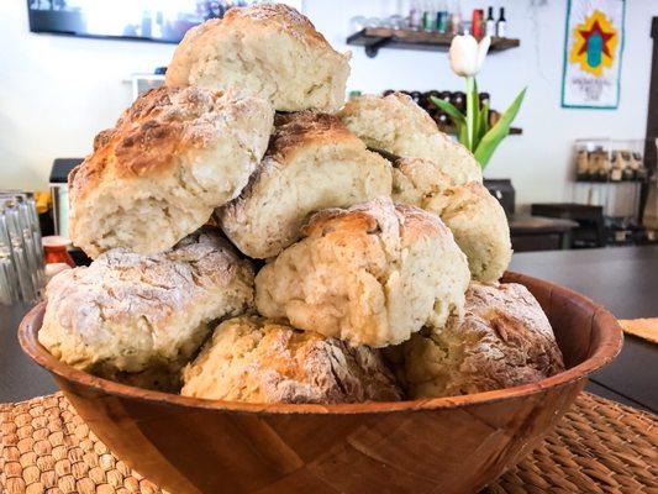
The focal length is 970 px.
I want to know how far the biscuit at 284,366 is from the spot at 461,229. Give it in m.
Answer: The segment joining the biscuit at 284,366 and the spot at 461,229 has a length of 0.134 metres.
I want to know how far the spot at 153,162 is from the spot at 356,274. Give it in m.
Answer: The segment joining the spot at 153,162 and the spot at 356,274 has a length of 0.108 metres.
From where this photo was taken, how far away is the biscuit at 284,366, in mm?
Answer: The depth of the biscuit at 284,366 is 441 millimetres.
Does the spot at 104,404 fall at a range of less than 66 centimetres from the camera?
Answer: yes
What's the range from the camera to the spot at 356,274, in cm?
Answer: The depth of the spot at 356,274 is 44.8 centimetres.
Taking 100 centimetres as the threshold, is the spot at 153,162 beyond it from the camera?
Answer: no
